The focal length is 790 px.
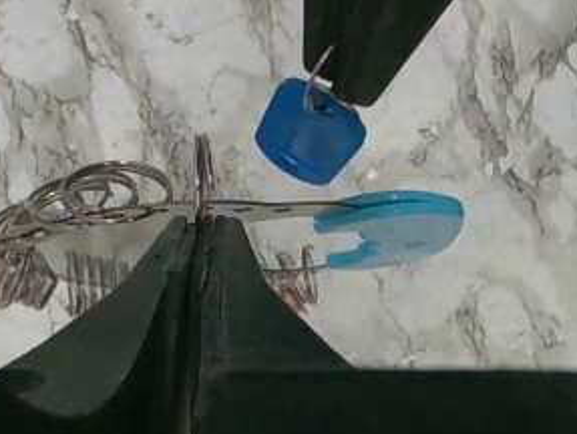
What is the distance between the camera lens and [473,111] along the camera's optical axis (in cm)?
45.9

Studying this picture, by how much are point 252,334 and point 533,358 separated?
37.9 cm

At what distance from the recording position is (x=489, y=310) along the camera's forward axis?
0.442 meters

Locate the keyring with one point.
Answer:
(73,197)

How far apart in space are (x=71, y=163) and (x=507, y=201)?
245mm

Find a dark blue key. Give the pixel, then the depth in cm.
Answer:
(308,133), 17.1 cm

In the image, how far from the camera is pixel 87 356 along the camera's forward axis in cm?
8.3

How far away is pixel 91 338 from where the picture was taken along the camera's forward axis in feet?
0.292

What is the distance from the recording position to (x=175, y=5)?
1.472ft

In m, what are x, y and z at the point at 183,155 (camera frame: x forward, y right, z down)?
(0.435, -0.058, -0.034)

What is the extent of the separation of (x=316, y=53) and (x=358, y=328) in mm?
295

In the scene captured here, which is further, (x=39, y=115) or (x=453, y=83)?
(x=453, y=83)

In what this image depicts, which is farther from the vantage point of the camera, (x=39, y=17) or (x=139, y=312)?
(x=39, y=17)

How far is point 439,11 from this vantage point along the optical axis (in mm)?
157

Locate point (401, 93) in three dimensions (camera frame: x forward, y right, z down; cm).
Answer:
(45.6, 6.5, -7.2)

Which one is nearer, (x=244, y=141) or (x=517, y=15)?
(x=244, y=141)

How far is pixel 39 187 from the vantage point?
422 mm

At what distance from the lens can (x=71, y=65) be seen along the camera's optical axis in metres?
0.436

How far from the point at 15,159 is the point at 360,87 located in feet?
1.037
